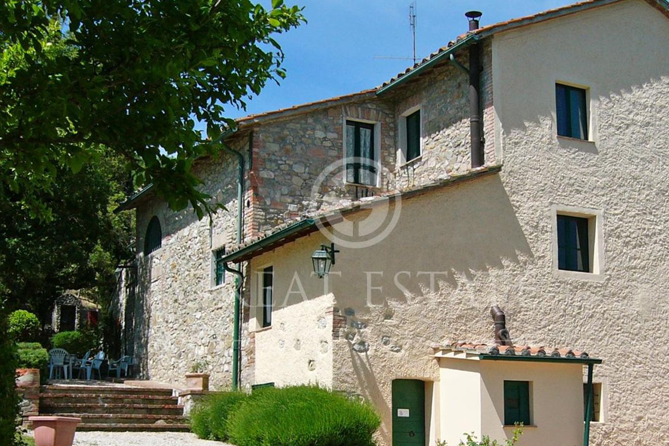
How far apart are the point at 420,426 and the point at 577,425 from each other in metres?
2.56

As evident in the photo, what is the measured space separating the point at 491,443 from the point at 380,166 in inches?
305

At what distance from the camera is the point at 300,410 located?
41.3 feet

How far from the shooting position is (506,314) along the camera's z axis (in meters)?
14.9

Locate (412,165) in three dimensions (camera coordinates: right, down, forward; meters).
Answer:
(1.63, -1.19, 17.85)

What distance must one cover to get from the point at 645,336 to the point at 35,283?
16.1 metres

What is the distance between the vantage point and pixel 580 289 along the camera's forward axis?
51.7 ft

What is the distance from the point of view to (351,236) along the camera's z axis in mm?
13828

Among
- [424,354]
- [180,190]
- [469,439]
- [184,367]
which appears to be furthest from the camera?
[184,367]

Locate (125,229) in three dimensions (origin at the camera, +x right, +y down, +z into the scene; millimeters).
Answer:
(-6243, 188, 25795)

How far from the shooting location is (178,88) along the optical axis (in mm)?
5886

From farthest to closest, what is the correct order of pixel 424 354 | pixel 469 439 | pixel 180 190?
pixel 424 354 → pixel 469 439 → pixel 180 190

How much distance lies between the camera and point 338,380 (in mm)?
13470

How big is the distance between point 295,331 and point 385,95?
20.3 feet

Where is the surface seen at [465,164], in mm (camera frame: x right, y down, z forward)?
(2463, -1102, 16071)

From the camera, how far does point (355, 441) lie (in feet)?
41.5

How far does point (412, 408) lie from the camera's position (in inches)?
558

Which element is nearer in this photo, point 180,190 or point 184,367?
point 180,190

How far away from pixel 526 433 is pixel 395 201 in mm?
4242

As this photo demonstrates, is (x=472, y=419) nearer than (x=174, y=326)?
Yes

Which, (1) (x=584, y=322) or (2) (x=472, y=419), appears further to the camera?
(1) (x=584, y=322)

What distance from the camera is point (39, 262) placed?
2234cm

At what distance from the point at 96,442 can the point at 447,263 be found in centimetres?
637
